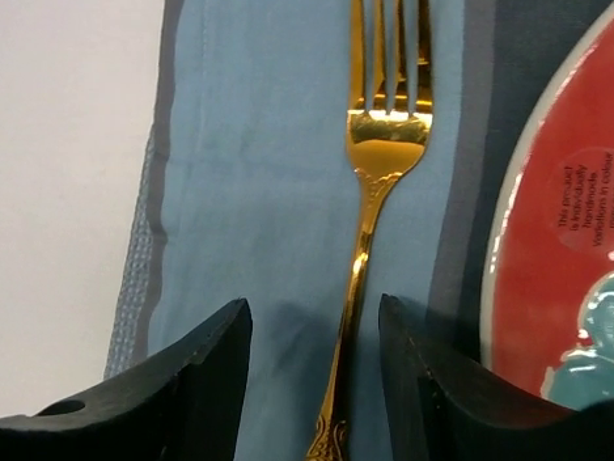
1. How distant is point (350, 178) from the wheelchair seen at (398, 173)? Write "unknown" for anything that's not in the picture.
unknown
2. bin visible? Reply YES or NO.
NO
3. How far off is point (64, 64) from the gold fork seen at (369, 227)? Write "unknown" for anything that's not in the picture.
15.3 centimeters
